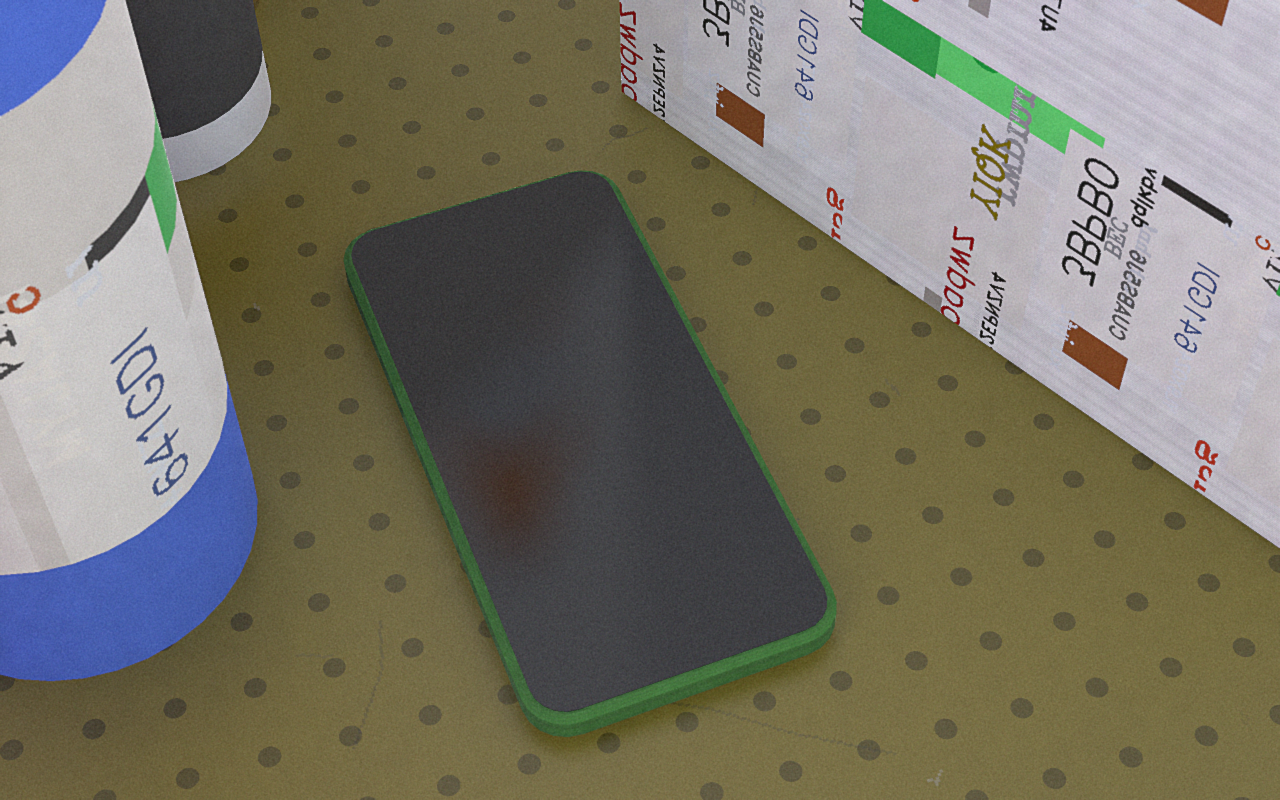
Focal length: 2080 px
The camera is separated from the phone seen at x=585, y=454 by 44.9cm.
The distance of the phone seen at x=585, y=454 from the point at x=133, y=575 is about 9.9cm.
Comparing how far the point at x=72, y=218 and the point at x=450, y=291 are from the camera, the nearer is the point at x=72, y=218.
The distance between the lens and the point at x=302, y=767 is 41.3cm.
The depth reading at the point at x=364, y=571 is 44.1cm.
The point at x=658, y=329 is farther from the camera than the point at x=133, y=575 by 6.3cm.
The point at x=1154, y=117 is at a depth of 39.2cm.
